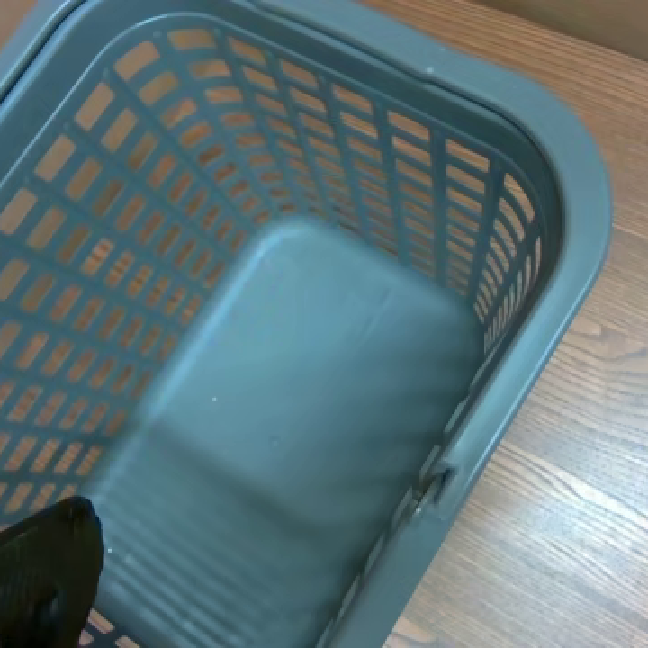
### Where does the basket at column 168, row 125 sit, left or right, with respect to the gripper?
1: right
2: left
2

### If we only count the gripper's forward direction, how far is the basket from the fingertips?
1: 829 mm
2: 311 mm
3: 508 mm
2

